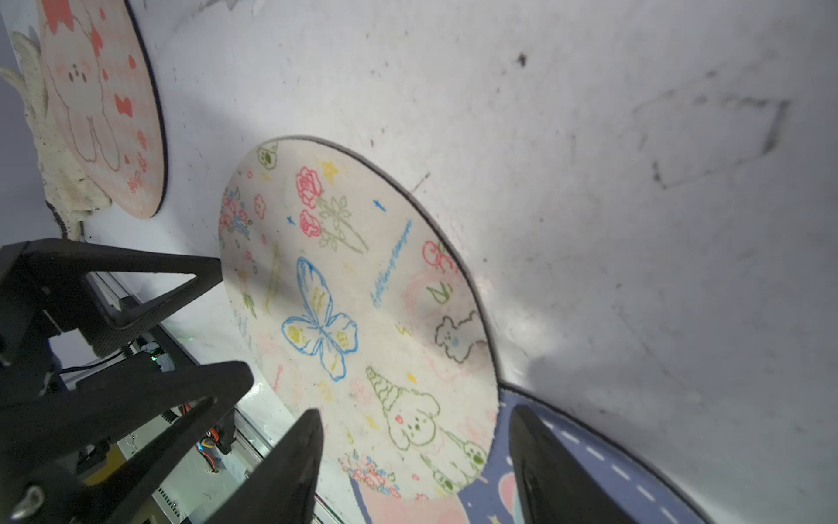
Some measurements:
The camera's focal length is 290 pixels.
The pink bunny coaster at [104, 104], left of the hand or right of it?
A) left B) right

A

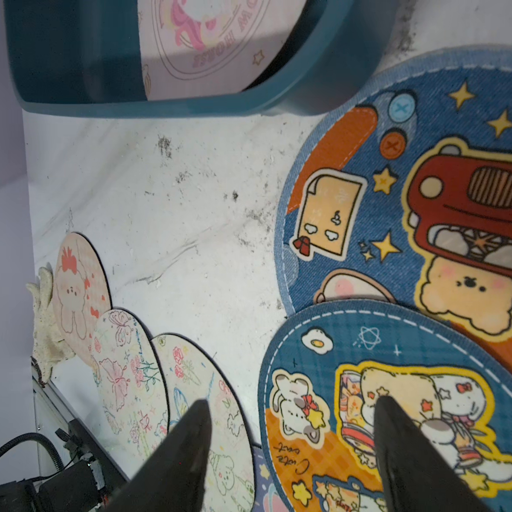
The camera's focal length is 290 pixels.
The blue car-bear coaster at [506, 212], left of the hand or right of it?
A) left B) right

B

